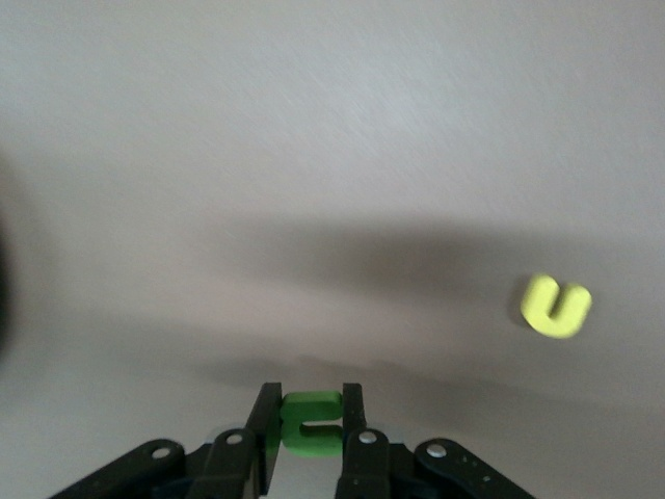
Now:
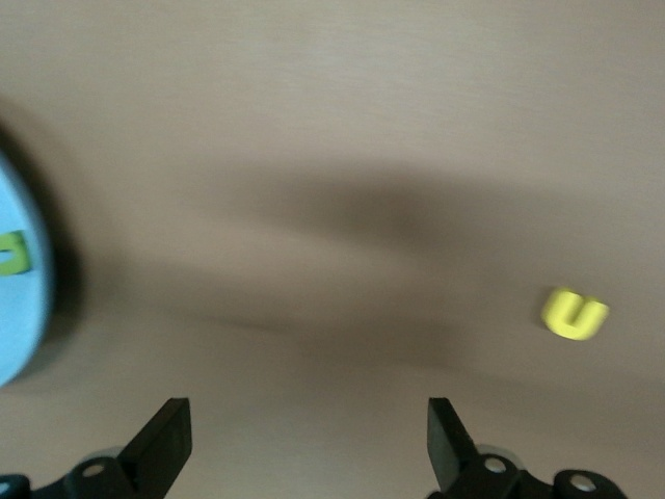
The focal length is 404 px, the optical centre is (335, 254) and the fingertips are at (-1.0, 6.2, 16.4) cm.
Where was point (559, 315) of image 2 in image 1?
[537, 307]
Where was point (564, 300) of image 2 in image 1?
[541, 289]
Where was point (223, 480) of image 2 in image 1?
out of view
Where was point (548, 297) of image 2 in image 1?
[525, 288]
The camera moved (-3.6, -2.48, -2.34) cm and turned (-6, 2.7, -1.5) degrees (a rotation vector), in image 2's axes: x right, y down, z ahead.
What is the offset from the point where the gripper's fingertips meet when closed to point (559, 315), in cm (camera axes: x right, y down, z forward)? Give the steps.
Match in image 1: (537, 307)
Lens distortion: small
Without the rotation = (537, 307) rotated by (6, -2.7, 1.5) degrees = (511, 269)
Shift in x = 511 − 559 = -48 px
Pixels from centre = 511 − 335 = 176 px
Depth = (focal length × move right − pixels from centre × move ahead) ÷ shift = (404 × (-3.6) − 176 × (-2.34)) ÷ (-48) = (-1454.4 − (-411.84)) ÷ (-48) = -1042.56 ÷ (-48) = 21.7 cm
Right of the camera = (x − centre x) × depth ÷ focal length = (559 − 335) × 21.7 ÷ 404 = 12.0 cm
Down from the camera = (y − centre y) × depth ÷ focal length = (315 − 254) × 21.7 ÷ 404 = 3.3 cm
From the fingertips = (right, down, depth) − fingertips = (12.0, 3.3, 21.7) − (-1.0, 6.2, 16.4) = (13.0, -2.9, 5.3) cm
Is that point where the fingertips would close? no
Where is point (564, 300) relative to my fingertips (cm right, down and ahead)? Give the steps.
Match in image 1: (541, 289)
Lens distortion: small
Without the rotation = (541, 289) rotated by (6, -2.7, 1.5) degrees = (516, 251)
Shift in y = 251 − 300 = -49 px
Pixels from centre = 251 − 254 = -3 px
Depth = (focal length × move down − pixels from centre × move ahead) ÷ shift = (404 × (-2.48) − (-3) × (-2.34)) ÷ (-49) = (-1001.92 − 7.02) ÷ (-49) = -1008.94 ÷ (-49) = 20.6 cm
Right of the camera = (x − centre x) × depth ÷ focal length = (564 − 335) × 20.6 ÷ 404 = 11.7 cm
Down from the camera = (y − centre y) × depth ÷ focal length = (300 − 254) × 20.6 ÷ 404 = 2.3 cm
From the fingertips = (right, down, depth) − fingertips = (11.7, 2.3, 20.6) − (-1.0, 6.2, 16.4) = (12.7, -3.9, 4.2) cm
Is that point where the fingertips would close? no
